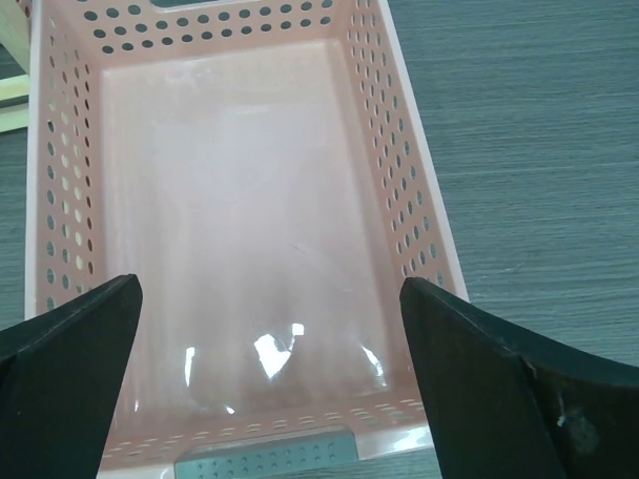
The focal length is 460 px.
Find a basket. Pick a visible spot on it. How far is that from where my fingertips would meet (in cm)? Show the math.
Where the fingertips would meet: at (266, 287), depth ≈ 14.9 cm
Basket: at (62, 185), depth ≈ 27.1 cm
Ahead = object depth - fingertip depth = 27.1 - 14.9 = 12.2 cm
Right of the fingertips ≈ -12.5 cm
Down from the fingertips ≈ -4.6 cm
Total distance = √(ahead² + right² + down²) = √(12.2² + (-12.5)² + (-4.6)²) = 18.1 cm
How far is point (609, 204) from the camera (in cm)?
31.7
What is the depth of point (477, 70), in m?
0.35
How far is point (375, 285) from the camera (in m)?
0.30
